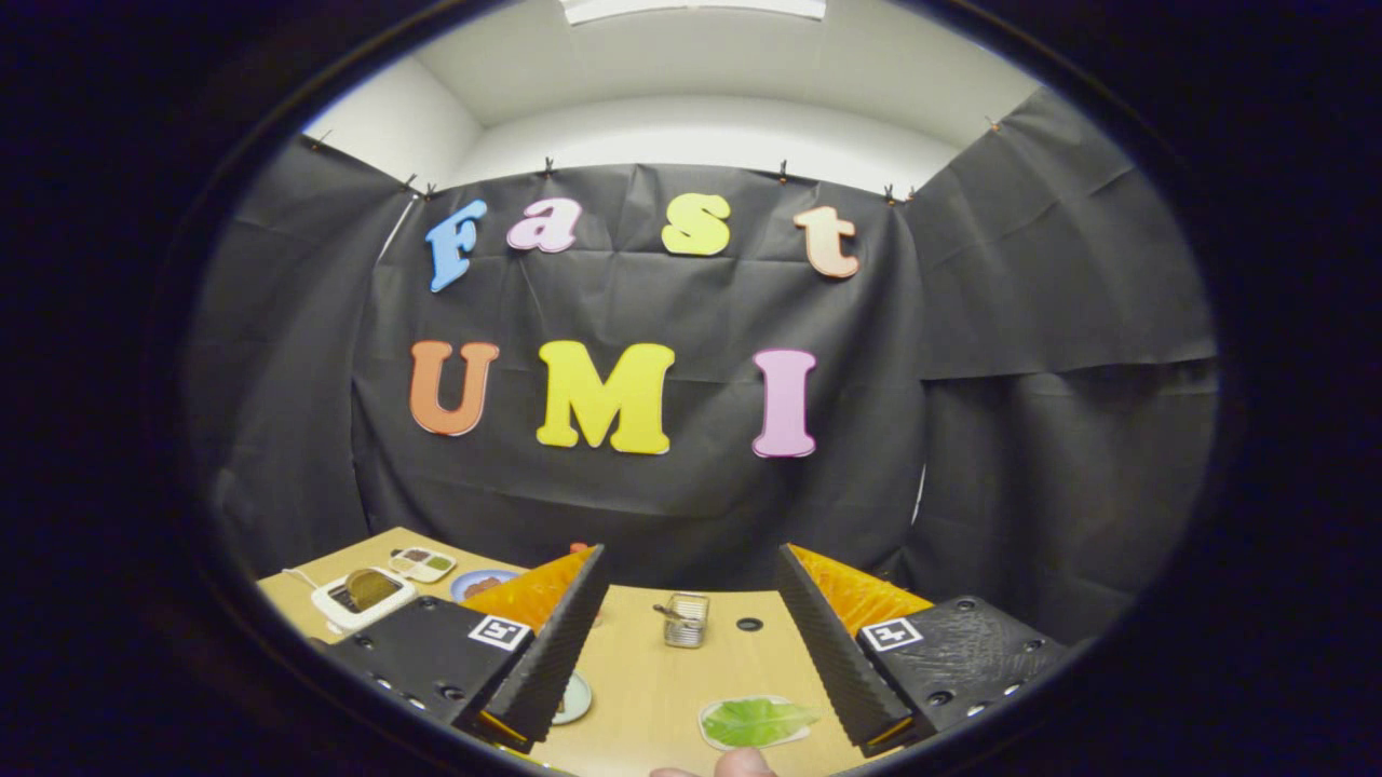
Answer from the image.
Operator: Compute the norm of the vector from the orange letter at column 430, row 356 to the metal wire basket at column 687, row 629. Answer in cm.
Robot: 108.5
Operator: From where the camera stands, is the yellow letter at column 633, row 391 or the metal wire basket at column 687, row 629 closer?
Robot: metal wire basket
